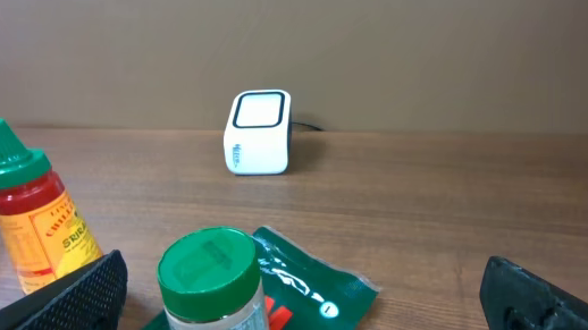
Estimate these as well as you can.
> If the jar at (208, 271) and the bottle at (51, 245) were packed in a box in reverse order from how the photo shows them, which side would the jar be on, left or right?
Left.
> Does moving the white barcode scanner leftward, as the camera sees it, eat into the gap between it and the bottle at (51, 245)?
Yes.
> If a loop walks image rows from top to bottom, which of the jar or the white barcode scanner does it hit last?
The jar.
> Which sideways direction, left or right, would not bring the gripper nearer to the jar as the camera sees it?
Right.
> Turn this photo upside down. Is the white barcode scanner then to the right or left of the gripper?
Right.
